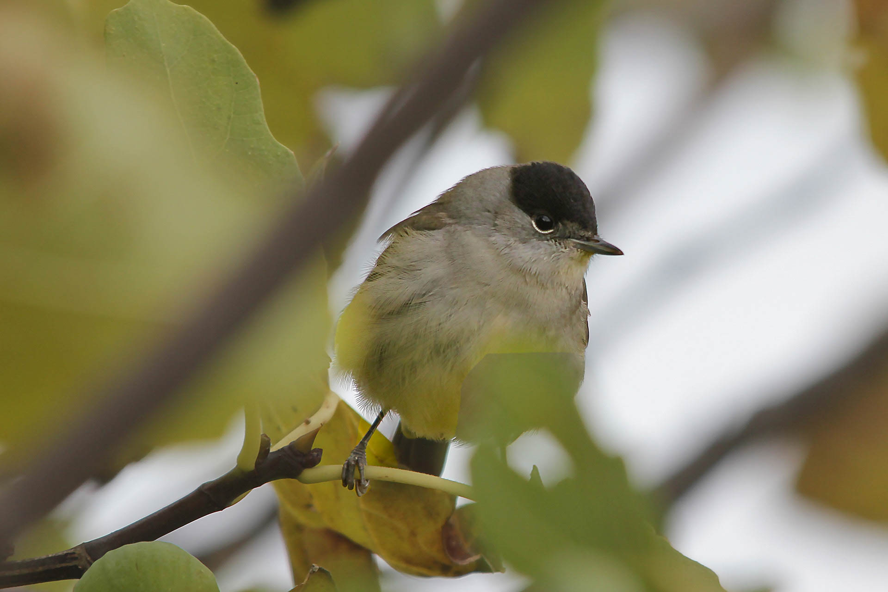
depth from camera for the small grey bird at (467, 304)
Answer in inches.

~13.6 in

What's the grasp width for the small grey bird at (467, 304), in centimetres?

~6.2 cm

